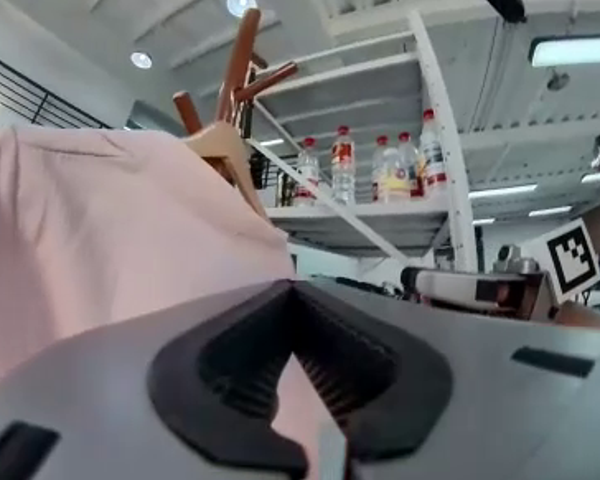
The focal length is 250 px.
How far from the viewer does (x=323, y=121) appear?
0.854m

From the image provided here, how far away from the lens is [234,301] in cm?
10.0

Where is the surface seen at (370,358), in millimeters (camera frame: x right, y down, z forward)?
(22, 38, 79)

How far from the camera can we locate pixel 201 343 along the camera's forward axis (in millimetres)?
73

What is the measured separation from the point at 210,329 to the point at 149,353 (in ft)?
0.067

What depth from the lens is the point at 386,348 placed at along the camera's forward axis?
7.3cm

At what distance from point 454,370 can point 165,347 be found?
0.079 meters

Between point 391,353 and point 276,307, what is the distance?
51mm

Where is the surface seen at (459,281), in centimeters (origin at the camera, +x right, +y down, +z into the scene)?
(14.4, 4.4, 21.5)

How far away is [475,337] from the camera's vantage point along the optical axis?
0.070 m

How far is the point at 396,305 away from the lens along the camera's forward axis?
0.095 meters

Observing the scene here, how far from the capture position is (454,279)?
0.713 feet

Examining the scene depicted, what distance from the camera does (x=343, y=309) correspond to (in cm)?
9.7

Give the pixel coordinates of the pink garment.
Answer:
(43, 241)
